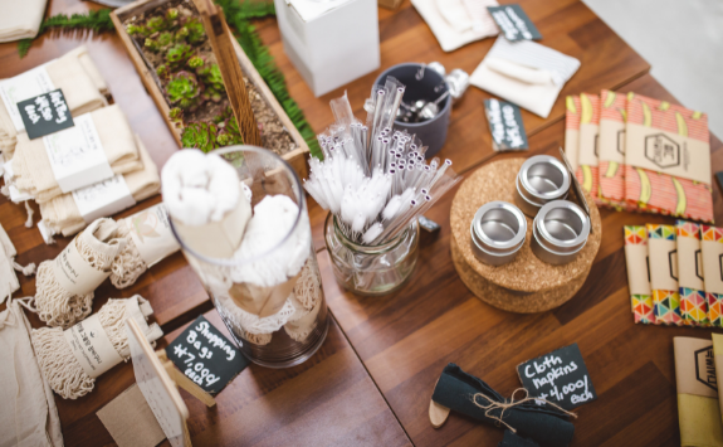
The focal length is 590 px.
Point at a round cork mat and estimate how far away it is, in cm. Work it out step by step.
Location: (524, 260)
Opposite edges: (460, 186), (561, 304)
Apparent size = √((561 − 460)² + (304 − 186)²) = 155 px
True size ≈ 19.8 cm
Distance from the camera = focal length × true size / apparent size = 590 × 19.8 / 155 = 75.4 cm
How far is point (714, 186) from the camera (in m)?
0.84
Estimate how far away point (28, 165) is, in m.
0.81
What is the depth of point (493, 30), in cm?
97.9
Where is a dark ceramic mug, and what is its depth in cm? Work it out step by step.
Location: (426, 93)
Opposite edges: (406, 63), (440, 149)
Apparent size = √((440 − 406)² + (149 − 63)²) = 92 px
True size ≈ 13.0 cm
Distance from the camera = focal length × true size / apparent size = 590 × 13.0 / 92 = 83.4 cm
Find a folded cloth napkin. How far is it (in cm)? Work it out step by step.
Location: (42, 168)
Opposite edges: (13, 178), (132, 134)
Apparent size = √((132 − 13)² + (178 − 134)²) = 127 px
True size ≈ 17.7 cm
Distance from the camera = focal length × true size / apparent size = 590 × 17.7 / 127 = 82.2 cm
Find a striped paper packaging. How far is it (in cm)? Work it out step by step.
Location: (667, 155)
Opposite edges: (648, 98), (685, 218)
Apparent size = √((685 − 648)² + (218 − 98)²) = 126 px
True size ≈ 17.7 cm
Distance from the camera = focal length × true size / apparent size = 590 × 17.7 / 126 = 82.9 cm
